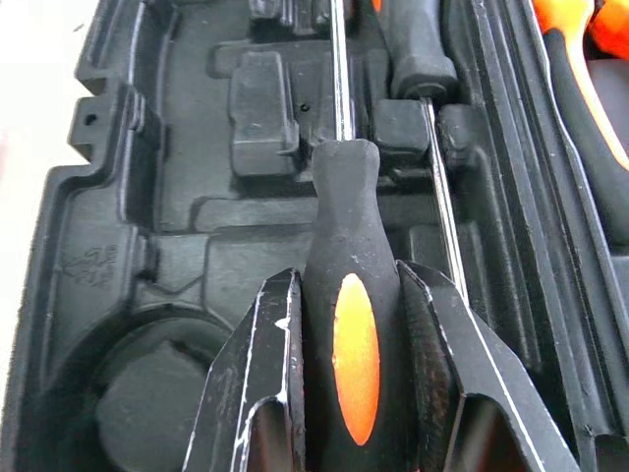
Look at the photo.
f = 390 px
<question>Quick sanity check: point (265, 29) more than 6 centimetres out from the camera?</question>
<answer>yep</answer>
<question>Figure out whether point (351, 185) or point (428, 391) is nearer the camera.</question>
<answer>point (428, 391)</answer>
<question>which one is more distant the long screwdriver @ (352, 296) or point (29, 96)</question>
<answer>point (29, 96)</answer>
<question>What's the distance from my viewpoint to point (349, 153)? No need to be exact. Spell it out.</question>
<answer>nine centimetres</answer>
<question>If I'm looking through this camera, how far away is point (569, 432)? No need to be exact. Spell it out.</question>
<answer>nine centimetres</answer>
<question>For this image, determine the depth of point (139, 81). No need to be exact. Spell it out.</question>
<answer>fourteen centimetres</answer>
